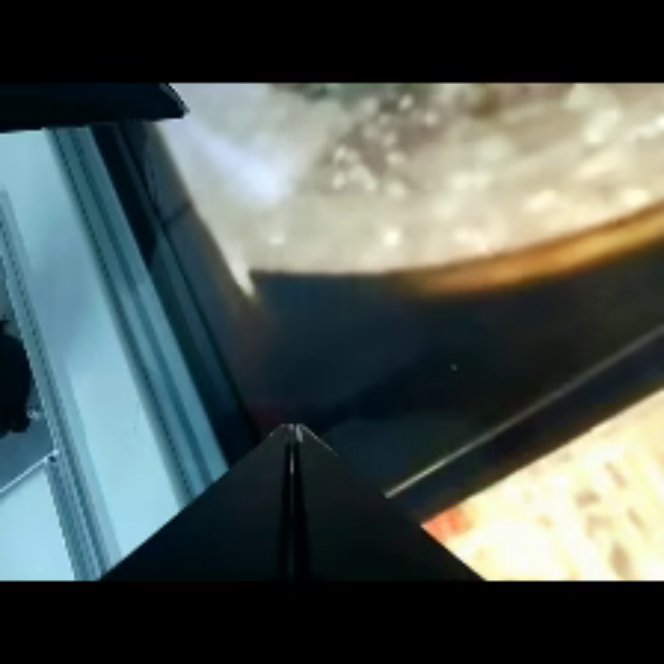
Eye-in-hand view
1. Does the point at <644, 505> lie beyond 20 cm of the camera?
yes
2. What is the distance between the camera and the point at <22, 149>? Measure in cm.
70 cm
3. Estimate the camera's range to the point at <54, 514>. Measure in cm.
57 cm
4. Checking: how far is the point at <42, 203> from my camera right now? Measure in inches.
26 in
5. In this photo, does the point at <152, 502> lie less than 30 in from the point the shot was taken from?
yes
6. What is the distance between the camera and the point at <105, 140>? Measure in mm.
643 mm
